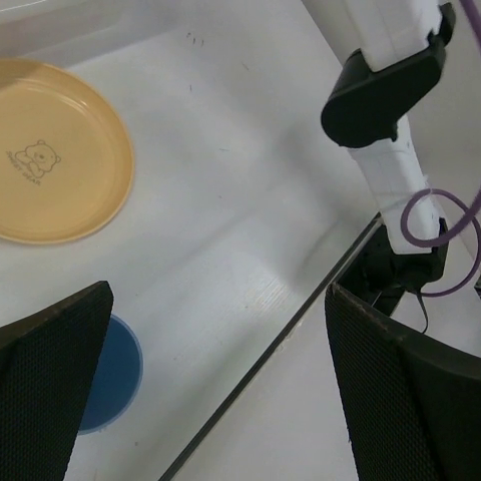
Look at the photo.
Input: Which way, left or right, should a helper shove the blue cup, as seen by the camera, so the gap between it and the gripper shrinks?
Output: right
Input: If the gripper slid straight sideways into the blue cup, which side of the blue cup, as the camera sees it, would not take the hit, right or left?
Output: left
